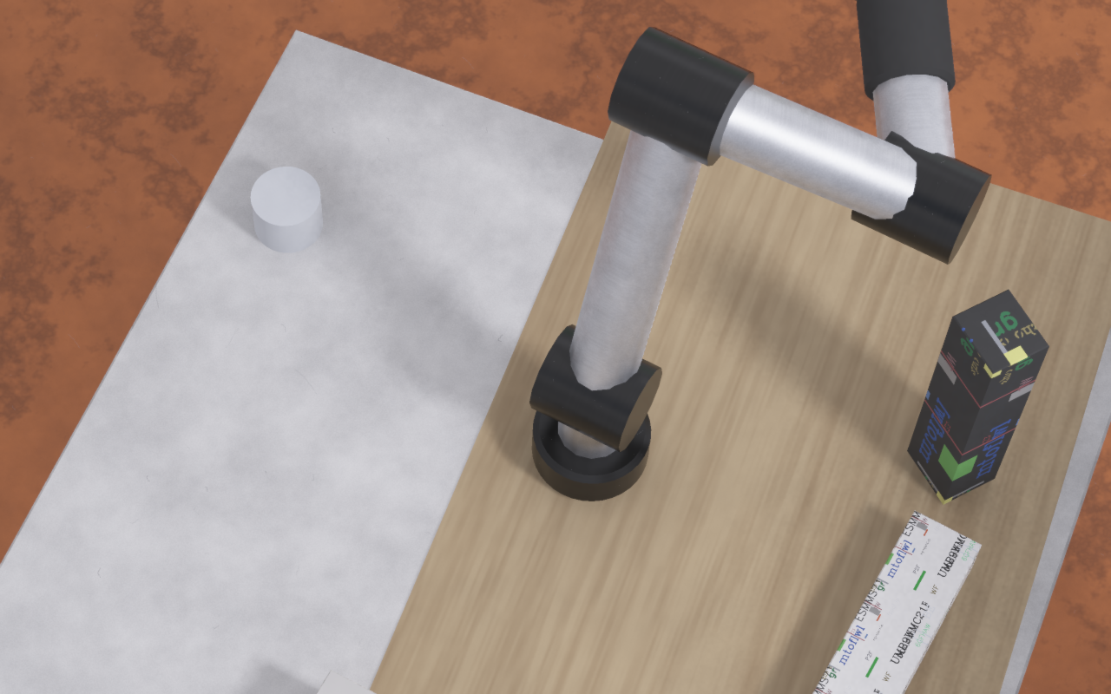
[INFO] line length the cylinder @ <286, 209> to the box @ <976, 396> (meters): 0.49
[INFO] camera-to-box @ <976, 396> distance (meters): 1.61
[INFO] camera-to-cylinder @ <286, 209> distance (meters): 1.79
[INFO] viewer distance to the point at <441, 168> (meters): 1.85
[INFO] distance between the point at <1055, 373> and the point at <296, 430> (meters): 0.51
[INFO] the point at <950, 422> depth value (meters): 1.67
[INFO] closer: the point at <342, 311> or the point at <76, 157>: point at <342, 311>
